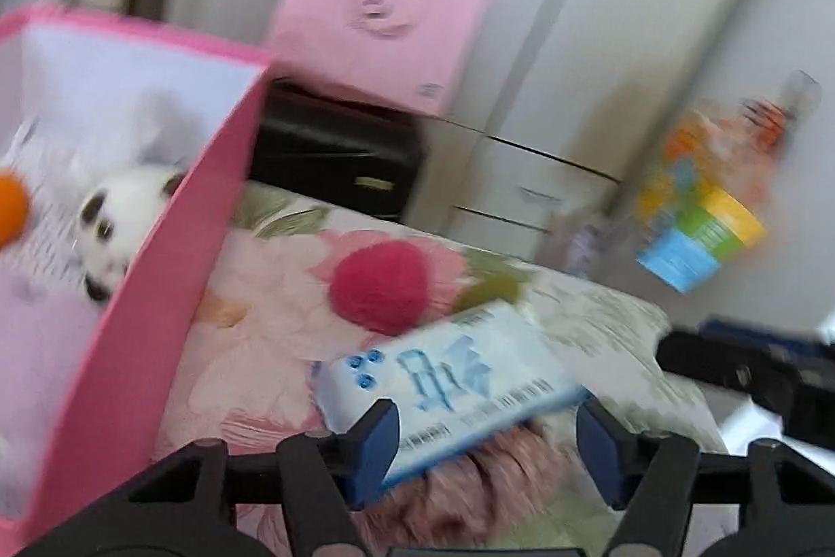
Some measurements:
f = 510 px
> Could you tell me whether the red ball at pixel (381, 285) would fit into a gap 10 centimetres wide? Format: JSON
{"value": true}
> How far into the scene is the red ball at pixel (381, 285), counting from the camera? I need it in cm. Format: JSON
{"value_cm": 28.4}
